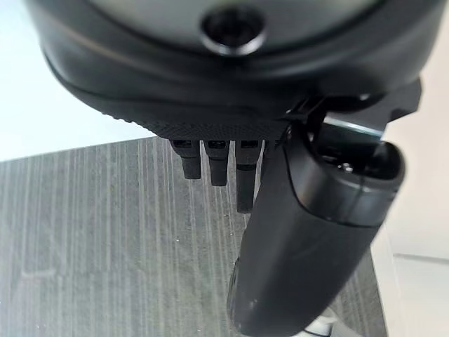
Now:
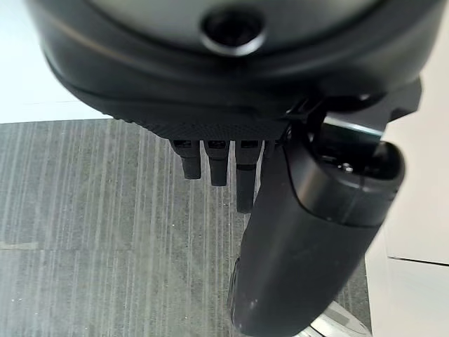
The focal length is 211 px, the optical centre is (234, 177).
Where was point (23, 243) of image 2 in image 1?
[42, 271]
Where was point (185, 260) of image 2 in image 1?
[192, 273]
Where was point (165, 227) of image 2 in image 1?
[170, 243]
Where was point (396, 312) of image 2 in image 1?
[408, 311]
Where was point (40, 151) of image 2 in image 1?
[48, 182]
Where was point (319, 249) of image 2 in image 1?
on the gripper
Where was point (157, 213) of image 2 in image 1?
[161, 230]
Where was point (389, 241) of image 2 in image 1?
[393, 238]
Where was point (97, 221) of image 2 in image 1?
[106, 243]
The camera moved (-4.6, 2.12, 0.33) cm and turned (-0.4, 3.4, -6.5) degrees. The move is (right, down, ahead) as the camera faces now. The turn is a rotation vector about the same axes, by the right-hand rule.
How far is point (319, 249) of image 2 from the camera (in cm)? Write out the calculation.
Same point in image 1: it moves with the camera, so can't triangulate
Depth ~ 6.1 cm
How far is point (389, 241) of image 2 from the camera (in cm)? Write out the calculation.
Same point in image 1: (393, 238)
Lens distortion: small
Corrected for the turn = (393, 238) rotated by (0.4, -3.4, 6.5) degrees = (367, 250)
Shift in x = 367 - 389 = -22 px
Pixels from centre = 367 - 234 = 133 px
Depth = (focal length * move right - pixels from centre * move ahead) / shift = (211 * (-4.6) - 133 * 0.33) / (-22) = (-970.6 - 43.89) / (-22) = -1014.49 / (-22) = 46.1 cm
